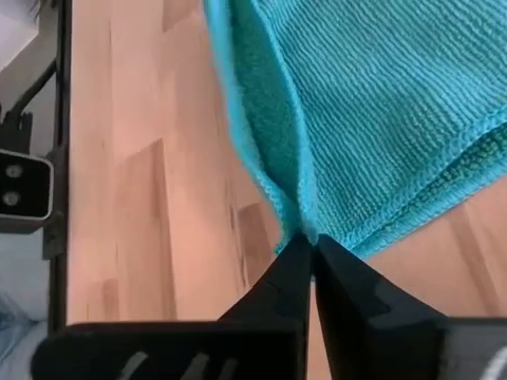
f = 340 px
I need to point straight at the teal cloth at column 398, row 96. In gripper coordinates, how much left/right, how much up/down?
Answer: Shift 34 millimetres right and 44 millimetres up.
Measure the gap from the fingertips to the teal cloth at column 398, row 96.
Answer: 65 millimetres, roughly.
